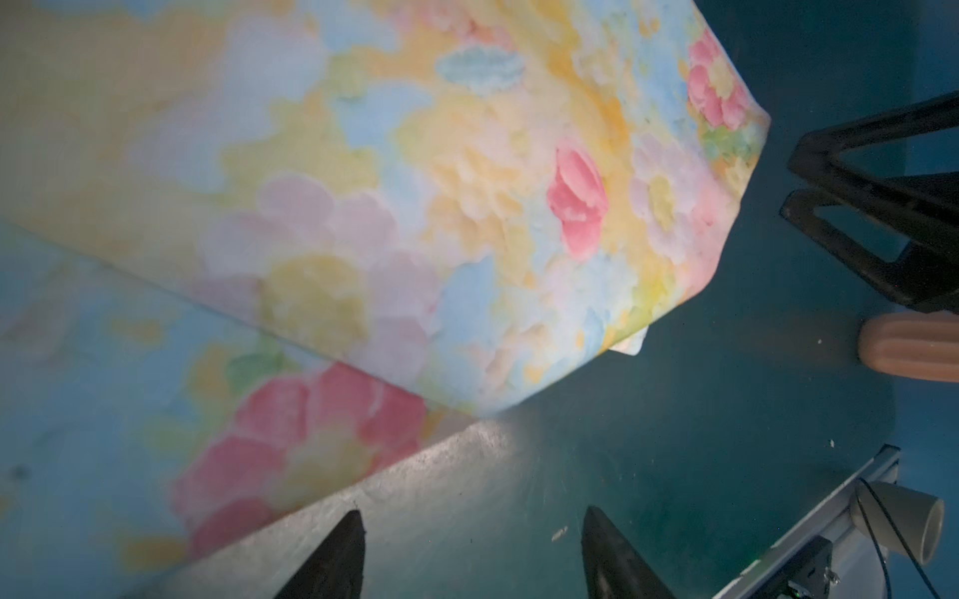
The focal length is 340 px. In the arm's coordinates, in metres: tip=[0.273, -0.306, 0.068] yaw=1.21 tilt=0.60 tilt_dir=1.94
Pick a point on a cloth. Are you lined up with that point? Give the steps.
Cloth: at (344, 215)
Where the gripper would land, going straight down: (418, 426)
Offset right in the picture ≈ -0.031 m
Offset up in the picture ≈ 0.074 m
Picture right, in the arm's axes = (cos(yaw), sin(yaw)) = (cos(1.21), sin(1.21)) = (0.353, 0.936)
Picture up, in the arm's axes = (-sin(yaw), cos(yaw)) = (-0.936, 0.353)
Move = offset right · picture right + offset up · picture up = -0.031 · (0.353, 0.936) + 0.074 · (-0.936, 0.353) = (-0.080, -0.003) m
Goal = tip + move = (0.273, -0.306) + (-0.080, -0.003) = (0.193, -0.309) m
Distance to move = √((-0.080)² + (-0.003)²) = 0.080 m
Lined up (within 0.02 m)? 0.080 ≥ 0.02, so no
